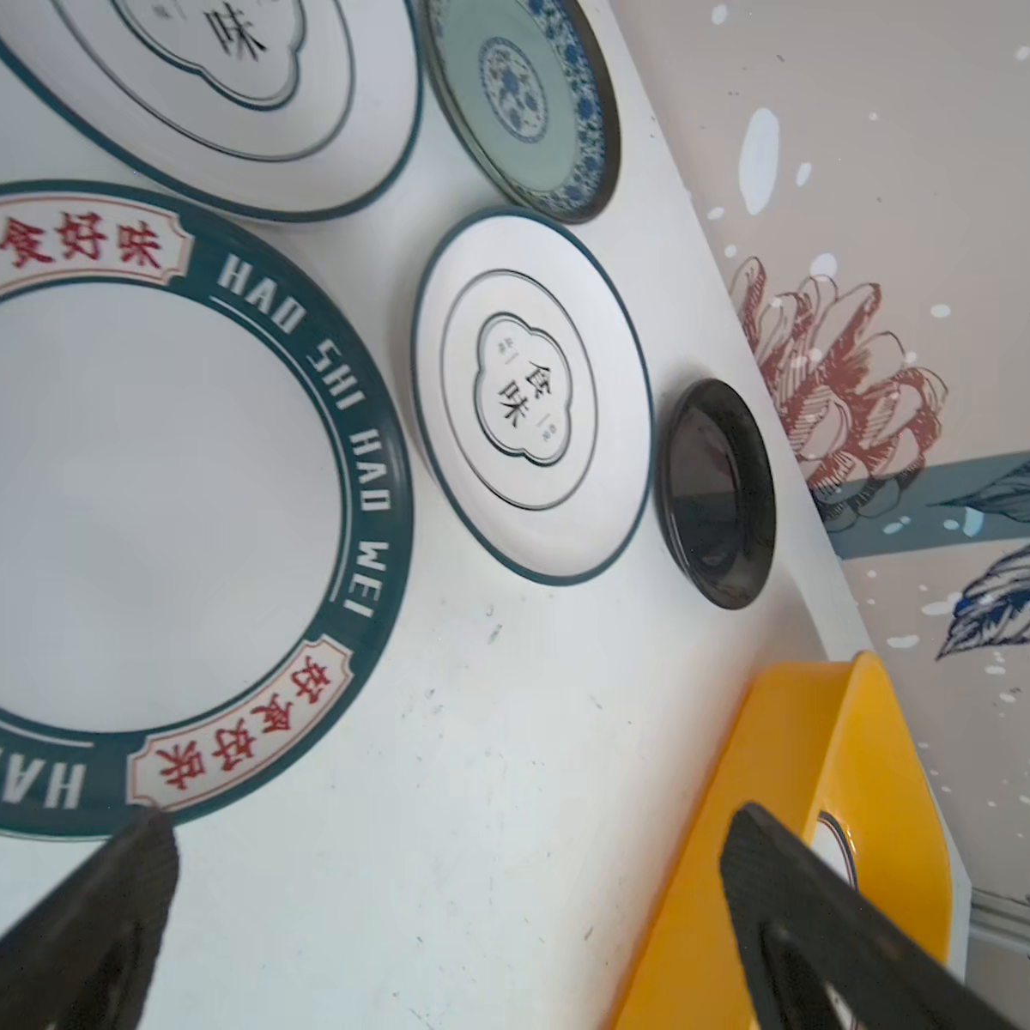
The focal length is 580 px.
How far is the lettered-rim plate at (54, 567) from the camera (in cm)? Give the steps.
Physical span ≈ 17.3 cm
Opposite edges: (13, 834), (115, 186)
Span in the image = √((115 - 13)² + (834 - 186)²) = 656 px
Depth = focal length · physical span / span in the image = 580 · 17.3 / 656 = 15.3 cm
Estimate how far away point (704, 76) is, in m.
0.413
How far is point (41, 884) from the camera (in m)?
0.163
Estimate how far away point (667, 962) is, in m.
0.300
